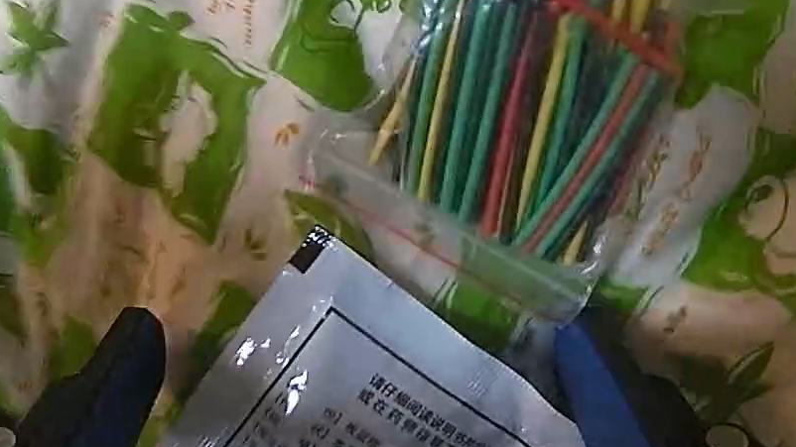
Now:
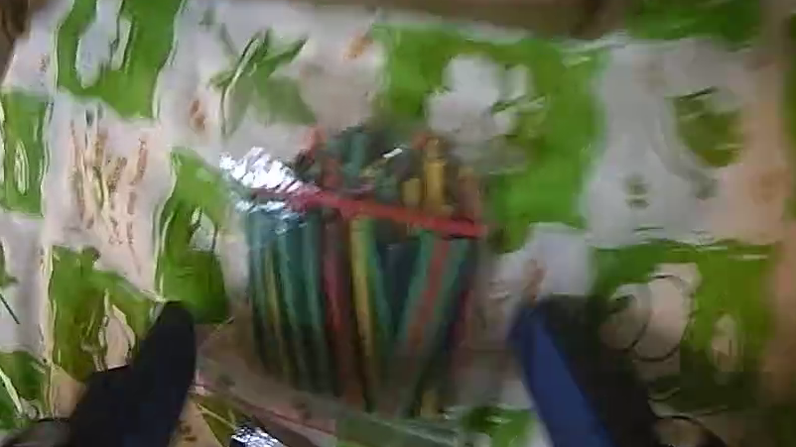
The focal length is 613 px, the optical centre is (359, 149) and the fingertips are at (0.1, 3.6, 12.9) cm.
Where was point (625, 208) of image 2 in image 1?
[793, 95]
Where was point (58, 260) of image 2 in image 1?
[132, 22]
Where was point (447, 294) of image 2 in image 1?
[627, 129]
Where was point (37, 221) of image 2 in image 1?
out of view
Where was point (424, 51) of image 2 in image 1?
out of view
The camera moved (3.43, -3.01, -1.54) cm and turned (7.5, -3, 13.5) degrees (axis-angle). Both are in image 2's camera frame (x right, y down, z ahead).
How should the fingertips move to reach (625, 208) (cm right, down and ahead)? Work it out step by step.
Same point in image 1: (793, 95)
Lens distortion: too large to triangulate
Depth ≈ 11.0 cm
Right of the camera ≈ 5.1 cm
Down from the camera ≈ 1.1 cm
From the fingertips = (right, down, depth) - fingertips = (5.1, 1.1, 11.0) - (0.1, 3.6, 12.9) = (5.0, -2.5, -1.9) cm
Between the fingers? no
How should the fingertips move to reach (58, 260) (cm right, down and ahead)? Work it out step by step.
Same point in image 1: (132, 22)
Lens distortion: too large to triangulate
Depth ≈ 15.2 cm
Right of the camera ≈ -8.3 cm
Down from the camera ≈ 3.0 cm
From the fingertips = (right, down, depth) - fingertips = (-8.3, 3.0, 15.2) - (0.1, 3.6, 12.9) = (-8.4, -0.6, 2.3) cm
Between the fingers? no
